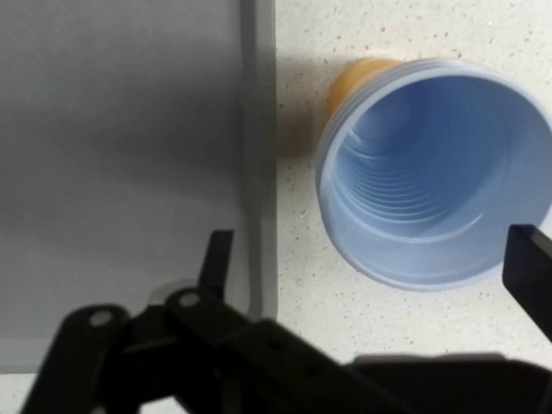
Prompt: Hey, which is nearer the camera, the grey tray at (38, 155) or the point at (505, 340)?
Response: The nearer one is the grey tray at (38, 155).

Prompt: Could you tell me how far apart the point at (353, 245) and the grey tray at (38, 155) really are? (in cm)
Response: I'd say 22.0 cm.

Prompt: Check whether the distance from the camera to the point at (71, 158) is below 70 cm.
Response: Yes

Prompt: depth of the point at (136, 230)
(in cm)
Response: That's 34.6 cm.

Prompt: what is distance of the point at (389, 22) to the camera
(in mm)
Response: I'd say 292 mm.

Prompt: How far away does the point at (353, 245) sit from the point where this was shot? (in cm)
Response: Roughly 21.7 cm from the viewpoint.

